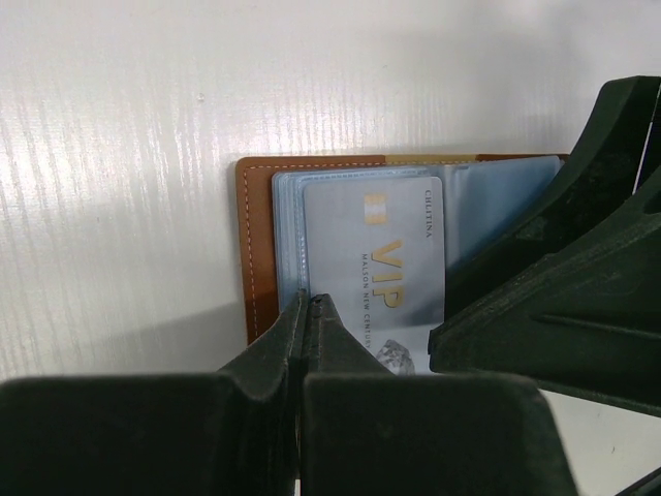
Prompt: Please tell me the depth of the spot at [332, 295] as seen from the camera.
Response: 151 millimetres

Prompt: closer to camera: the spot at [184, 145] or the spot at [367, 22]?
Response: the spot at [184, 145]

Prompt: At what distance from the camera does the spot at [400, 233] appear?
Response: 155 millimetres

Prompt: how far away is the spot at [495, 283] from the camera in this shot
Response: 161 millimetres

Prompt: From the camera's point of view, is the spot at [58, 266] more than 80 millimetres away? Return a boolean.
Response: true

